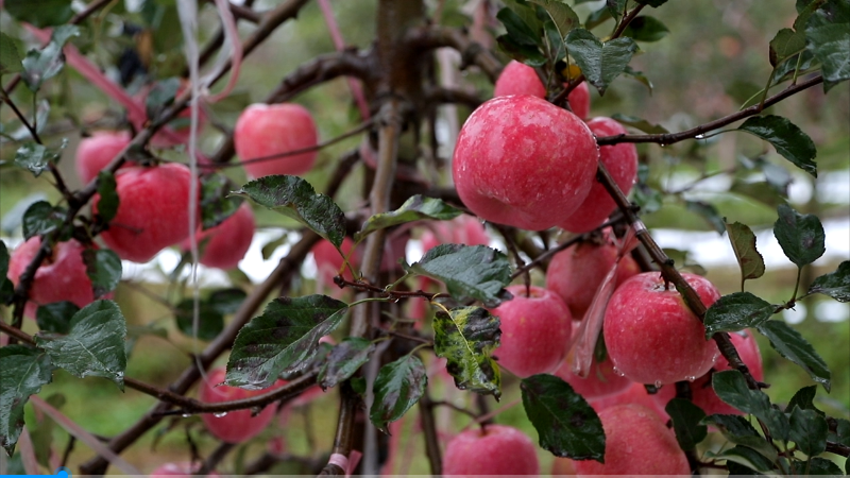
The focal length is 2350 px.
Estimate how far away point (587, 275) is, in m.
1.57
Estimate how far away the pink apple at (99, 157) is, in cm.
180.1
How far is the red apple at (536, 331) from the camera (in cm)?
154.3
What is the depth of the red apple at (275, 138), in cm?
180.0
